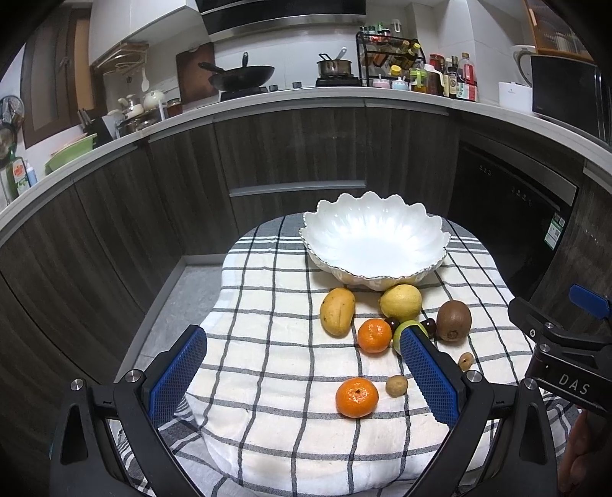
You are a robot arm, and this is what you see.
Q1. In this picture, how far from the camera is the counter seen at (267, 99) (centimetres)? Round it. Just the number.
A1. 70

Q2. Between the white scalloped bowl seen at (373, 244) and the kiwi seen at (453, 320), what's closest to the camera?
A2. kiwi

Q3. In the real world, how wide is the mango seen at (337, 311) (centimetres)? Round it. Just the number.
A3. 5

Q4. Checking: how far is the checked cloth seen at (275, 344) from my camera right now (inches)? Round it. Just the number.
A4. 12

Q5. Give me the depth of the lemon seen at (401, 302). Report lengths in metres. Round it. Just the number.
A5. 0.30

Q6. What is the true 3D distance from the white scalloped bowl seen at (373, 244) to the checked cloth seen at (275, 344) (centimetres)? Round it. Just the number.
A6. 28

